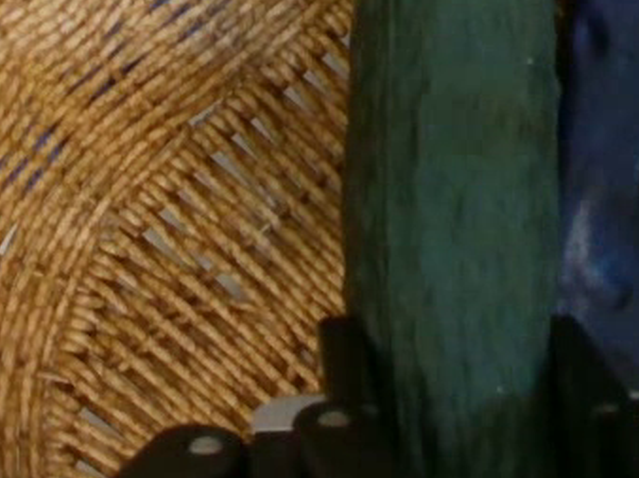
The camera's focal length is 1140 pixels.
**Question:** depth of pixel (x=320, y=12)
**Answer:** The estimated depth of pixel (x=320, y=12) from the camera is 253 millimetres.

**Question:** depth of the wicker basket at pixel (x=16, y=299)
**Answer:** The estimated depth of the wicker basket at pixel (x=16, y=299) from the camera is 242 millimetres.

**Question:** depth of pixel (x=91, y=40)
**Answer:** The estimated depth of pixel (x=91, y=40) from the camera is 230 millimetres.

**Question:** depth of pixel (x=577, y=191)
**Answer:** The estimated depth of pixel (x=577, y=191) from the camera is 216 millimetres.

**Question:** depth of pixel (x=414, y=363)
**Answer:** The estimated depth of pixel (x=414, y=363) from the camera is 164 millimetres.

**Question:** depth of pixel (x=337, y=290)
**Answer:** The estimated depth of pixel (x=337, y=290) from the camera is 255 millimetres.

